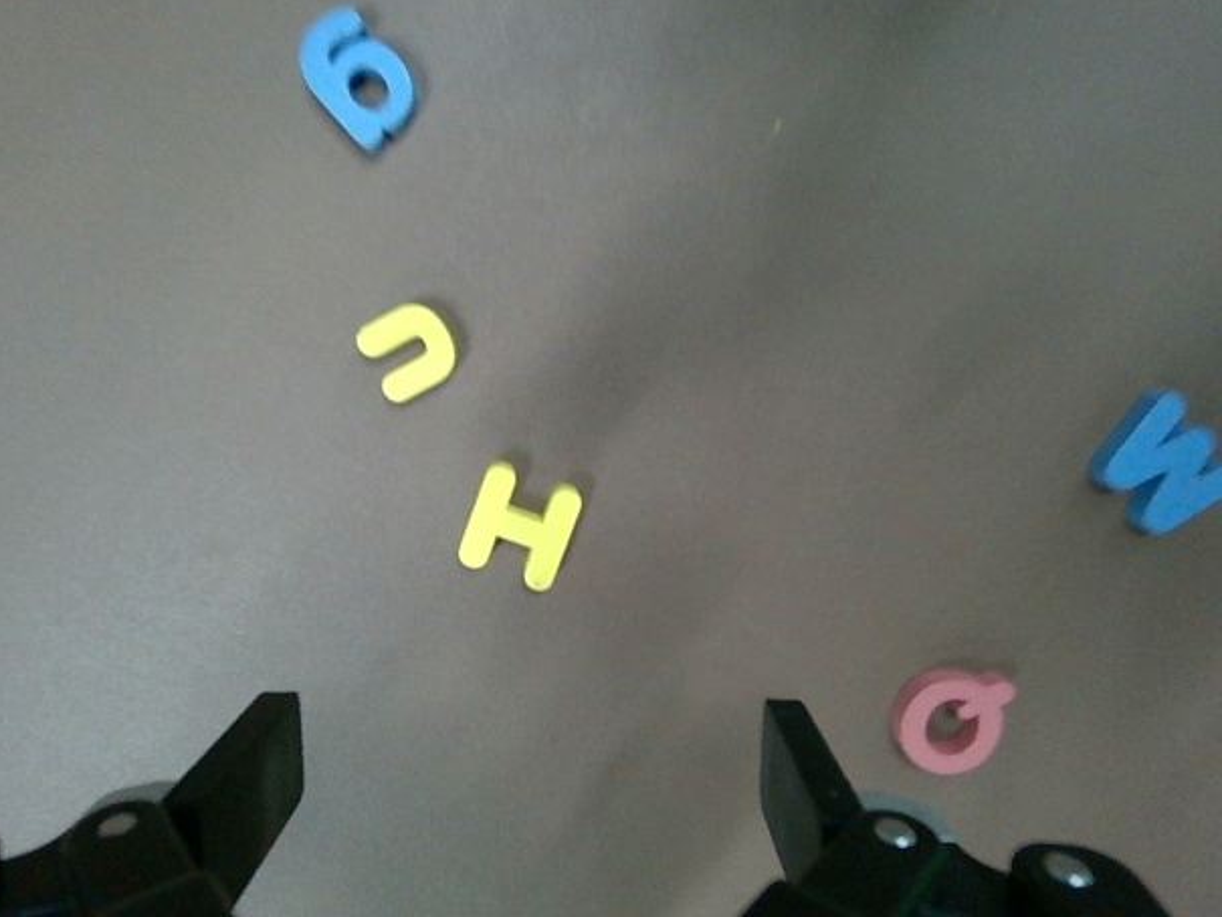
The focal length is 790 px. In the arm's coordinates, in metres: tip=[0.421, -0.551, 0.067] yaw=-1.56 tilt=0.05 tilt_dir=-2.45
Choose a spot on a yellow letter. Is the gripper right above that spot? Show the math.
Yellow letter: pixel (546, 532)
Spot straight below the gripper: (540, 611)
Gap right in the picture ~ 0.002 m
Gap up in the picture ~ 0.027 m
Picture right, in the arm's axes = (cos(yaw), sin(yaw)) = (cos(-1.56), sin(-1.56)) = (0.011, -1.000)
Picture up, in the arm's axes = (-sin(yaw), cos(yaw)) = (1.000, 0.011)
Move = gap right * picture right + gap up * picture up = 0.002 * (0.011, -1.000) + 0.027 * (1.000, 0.011) = (0.027, -0.002) m
New position = tip + move = (0.421, -0.551) + (0.027, -0.002) = (0.448, -0.553) m
Distance to move = sqrt(0.027**2 + (-0.002)**2) = 0.027 m
Lined up (within 0.02 m)? 0.027 >= 0.02, so no
